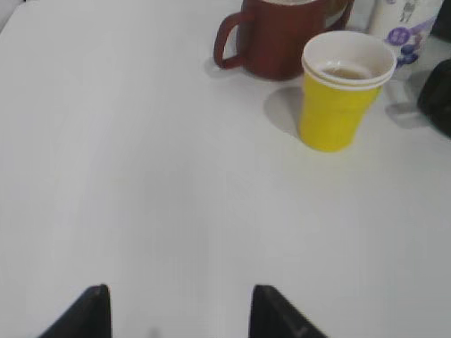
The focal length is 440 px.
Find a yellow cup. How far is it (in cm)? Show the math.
Location: (340, 102)
Edge pixels: (344, 148), (350, 31)
Size in pixels = sqrt((350 - 344)^2 + (148 - 31)^2) = 117 px
Actual size ≈ 9.9 cm
Distance from the camera = focal length * actual size / size in pixels = 440 * 9.9 / 117 = 37.2 cm
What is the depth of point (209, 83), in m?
0.475
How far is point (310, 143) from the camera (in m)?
0.399
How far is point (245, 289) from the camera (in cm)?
31.1
